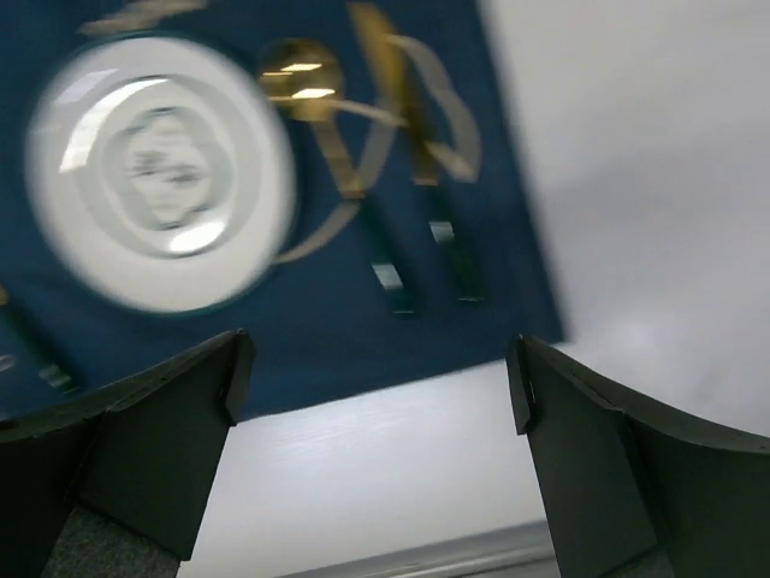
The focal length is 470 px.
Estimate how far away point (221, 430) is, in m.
0.13
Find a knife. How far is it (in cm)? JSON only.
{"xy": [391, 72], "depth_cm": 28.7}
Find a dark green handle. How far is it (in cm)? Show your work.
Pixel: (450, 237)
Endpoints: (429, 185), (477, 301)
Span in the image = sqrt((477 - 429)^2 + (301 - 185)^2) = 126 px
Real span: about 8.1 cm
Distance from the camera = focal length * real span / span in the image = 470 * 8.1 / 126 = 30.2 cm
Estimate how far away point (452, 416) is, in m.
0.33
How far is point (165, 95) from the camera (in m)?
0.30
